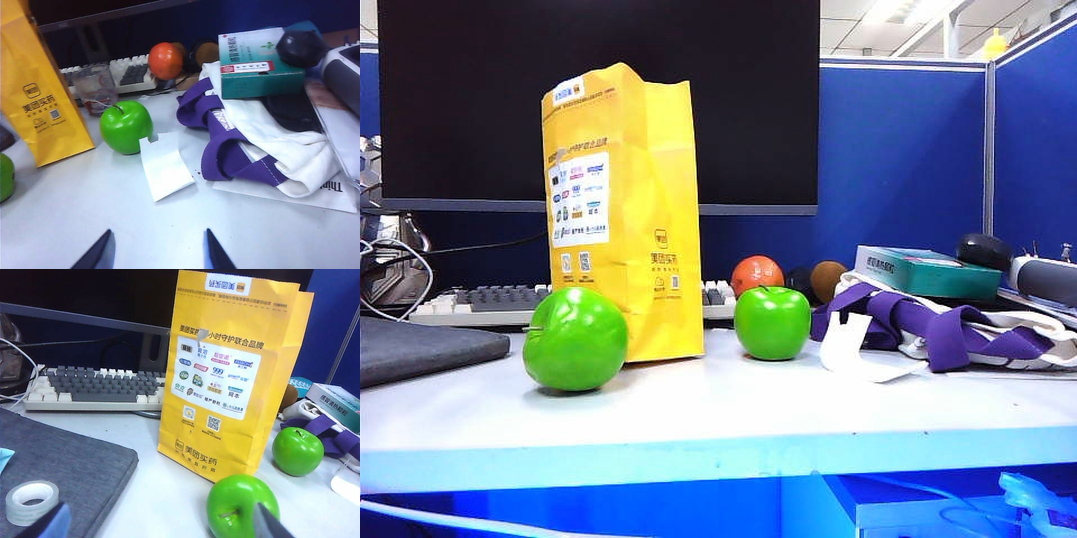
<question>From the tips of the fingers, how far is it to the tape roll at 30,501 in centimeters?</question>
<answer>23.3 centimetres</answer>
